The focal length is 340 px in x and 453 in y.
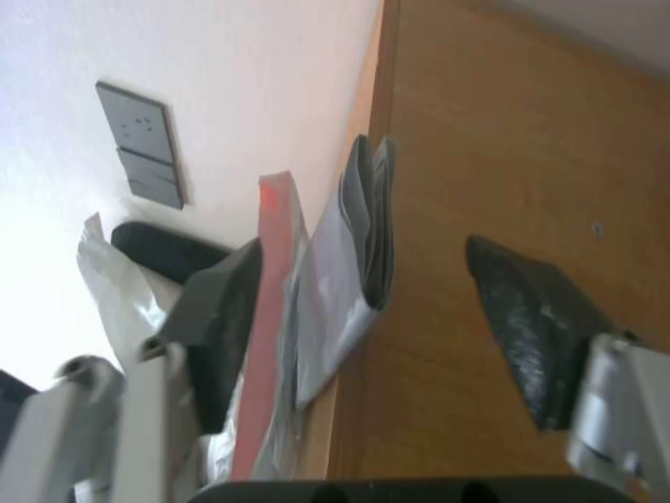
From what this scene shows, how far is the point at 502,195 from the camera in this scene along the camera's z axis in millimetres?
212

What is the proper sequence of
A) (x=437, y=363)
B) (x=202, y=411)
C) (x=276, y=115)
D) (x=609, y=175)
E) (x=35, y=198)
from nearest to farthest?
(x=202, y=411)
(x=437, y=363)
(x=609, y=175)
(x=276, y=115)
(x=35, y=198)

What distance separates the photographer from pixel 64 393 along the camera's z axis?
66mm

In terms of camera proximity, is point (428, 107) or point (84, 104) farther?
point (84, 104)

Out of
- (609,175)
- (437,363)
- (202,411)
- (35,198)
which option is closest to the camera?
(202,411)

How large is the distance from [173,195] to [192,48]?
0.729 feet

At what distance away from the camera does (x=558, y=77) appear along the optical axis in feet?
0.915

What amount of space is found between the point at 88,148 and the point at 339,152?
36.6 centimetres

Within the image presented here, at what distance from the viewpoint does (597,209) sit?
8.98 inches

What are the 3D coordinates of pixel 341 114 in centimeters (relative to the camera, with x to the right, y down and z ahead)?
(0.7, -11.6, 38.6)

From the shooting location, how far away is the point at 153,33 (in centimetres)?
34.9

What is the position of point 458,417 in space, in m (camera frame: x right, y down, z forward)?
(0.056, 0.058, 0.154)

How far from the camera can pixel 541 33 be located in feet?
0.979

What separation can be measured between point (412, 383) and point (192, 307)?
0.105 meters

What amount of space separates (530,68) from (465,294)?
0.603 ft

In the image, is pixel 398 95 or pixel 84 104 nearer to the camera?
pixel 398 95

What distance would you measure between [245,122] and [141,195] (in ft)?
0.802

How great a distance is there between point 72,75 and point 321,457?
0.459 meters

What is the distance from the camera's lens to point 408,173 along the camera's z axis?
202 mm

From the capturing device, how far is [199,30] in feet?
1.128

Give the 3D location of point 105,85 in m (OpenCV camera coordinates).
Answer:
(-0.275, -0.147, 0.401)

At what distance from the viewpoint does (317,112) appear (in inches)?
15.33

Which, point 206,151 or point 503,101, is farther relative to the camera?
point 206,151
